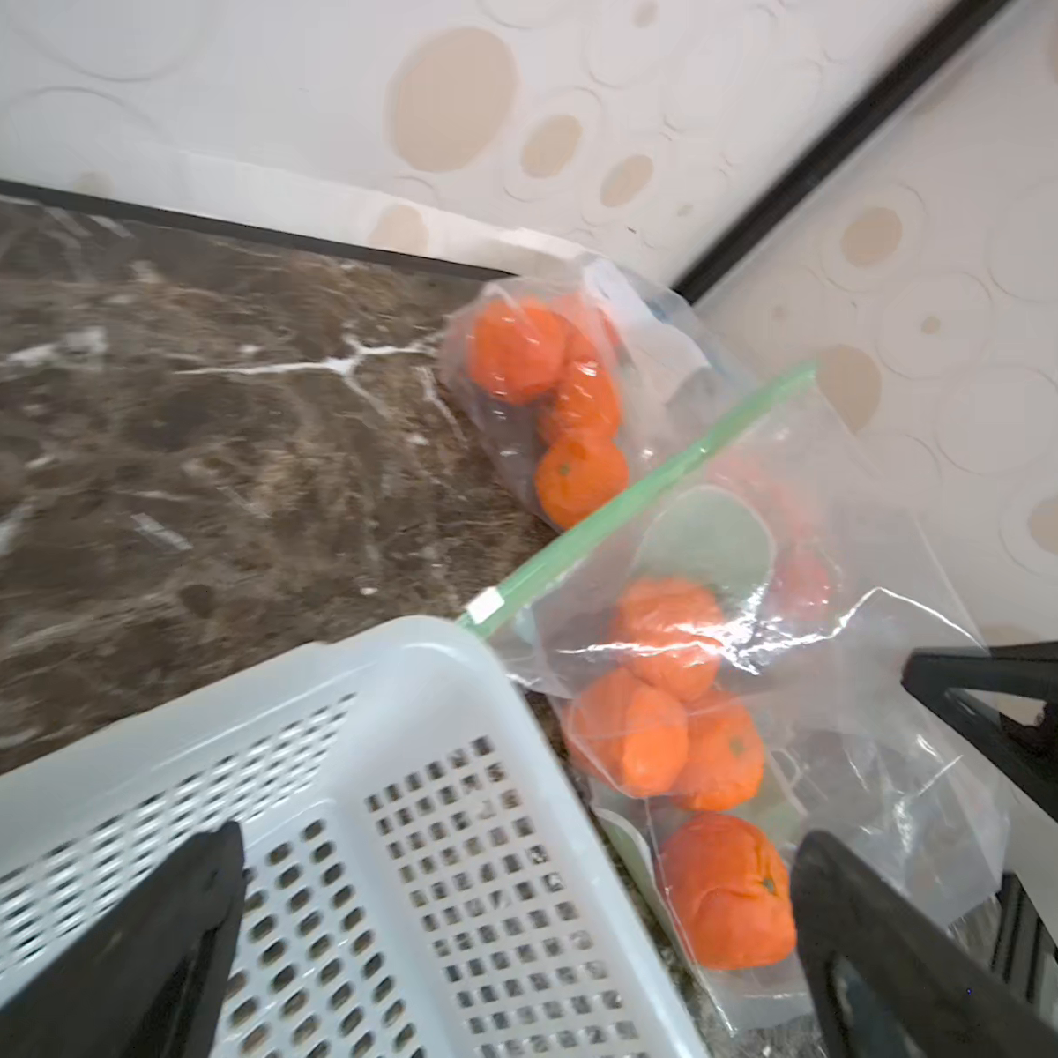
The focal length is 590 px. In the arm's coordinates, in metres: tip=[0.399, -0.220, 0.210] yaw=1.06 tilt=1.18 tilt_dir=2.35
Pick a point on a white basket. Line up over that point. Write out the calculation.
White basket: at (406, 642)
Spot straight below the gripper: (225, 935)
Gap right in the picture ≈ 0.017 m
Gap up in the picture ≈ 0.077 m
Picture right, in the arm's axes = (cos(yaw), sin(yaw)) = (cos(1.06), sin(1.06)) = (0.489, 0.872)
Picture up, in the arm's axes = (-sin(yaw), cos(yaw)) = (-0.872, 0.489)
Move = gap right * picture right + gap up * picture up = 0.017 * (0.489, 0.872) + 0.077 * (-0.872, 0.489) = (-0.059, 0.052) m
Goal = tip + move = (0.399, -0.220) + (-0.059, 0.052) = (0.340, -0.168) m
Distance to move = sqrt((-0.059)^2 + 0.052^2) = 0.079 m
Lined up to begin with (within 0.02 m)? 0.079 >= 0.02, so no
